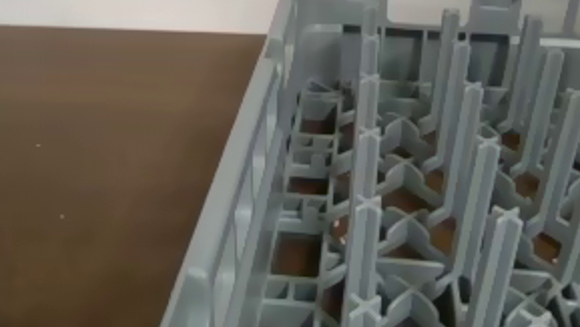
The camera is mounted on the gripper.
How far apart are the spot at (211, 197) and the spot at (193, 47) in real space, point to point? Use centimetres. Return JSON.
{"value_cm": 37.1}
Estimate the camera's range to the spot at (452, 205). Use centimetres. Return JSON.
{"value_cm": 37.7}
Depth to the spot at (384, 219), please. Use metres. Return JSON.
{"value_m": 0.370}
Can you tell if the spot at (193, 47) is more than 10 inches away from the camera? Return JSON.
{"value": true}
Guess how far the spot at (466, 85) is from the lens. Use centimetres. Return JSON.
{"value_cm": 36.8}
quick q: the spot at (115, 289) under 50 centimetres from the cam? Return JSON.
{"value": true}
